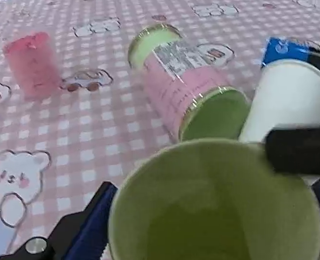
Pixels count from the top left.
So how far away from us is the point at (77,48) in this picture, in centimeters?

42.0 centimeters.

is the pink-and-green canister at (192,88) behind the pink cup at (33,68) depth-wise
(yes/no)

No.

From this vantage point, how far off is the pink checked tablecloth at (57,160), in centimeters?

26.8 centimeters.

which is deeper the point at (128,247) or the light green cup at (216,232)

The light green cup at (216,232).

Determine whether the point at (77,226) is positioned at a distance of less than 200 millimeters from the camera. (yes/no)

Yes.

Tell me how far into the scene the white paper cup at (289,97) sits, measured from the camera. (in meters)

0.215 meters.

